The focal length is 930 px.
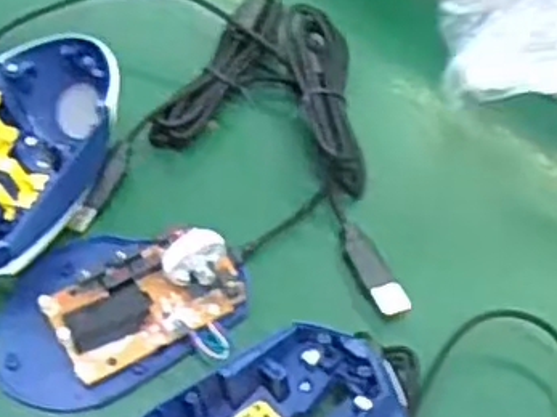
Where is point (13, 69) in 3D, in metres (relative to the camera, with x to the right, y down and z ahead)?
(-0.121, -0.063, 0.422)

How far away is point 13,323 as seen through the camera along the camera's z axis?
390 millimetres

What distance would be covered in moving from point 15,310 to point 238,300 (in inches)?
3.80

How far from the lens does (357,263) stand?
40.5cm

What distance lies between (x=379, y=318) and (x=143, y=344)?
0.331ft

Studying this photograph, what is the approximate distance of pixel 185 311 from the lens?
38.2cm

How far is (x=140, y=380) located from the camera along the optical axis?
375 millimetres

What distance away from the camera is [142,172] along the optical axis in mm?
432

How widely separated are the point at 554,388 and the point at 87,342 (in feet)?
0.626

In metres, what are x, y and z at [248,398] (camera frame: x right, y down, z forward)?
(-0.012, 0.075, 0.363)

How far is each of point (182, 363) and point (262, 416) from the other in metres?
0.043

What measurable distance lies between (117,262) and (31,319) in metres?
0.045

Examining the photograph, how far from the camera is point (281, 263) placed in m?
0.411

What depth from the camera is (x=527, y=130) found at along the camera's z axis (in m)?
0.474

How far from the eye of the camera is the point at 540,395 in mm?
375

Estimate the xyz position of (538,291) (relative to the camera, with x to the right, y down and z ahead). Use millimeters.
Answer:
(123, 39, 442)

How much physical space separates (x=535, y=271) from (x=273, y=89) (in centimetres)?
15.4

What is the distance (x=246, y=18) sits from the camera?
467 mm
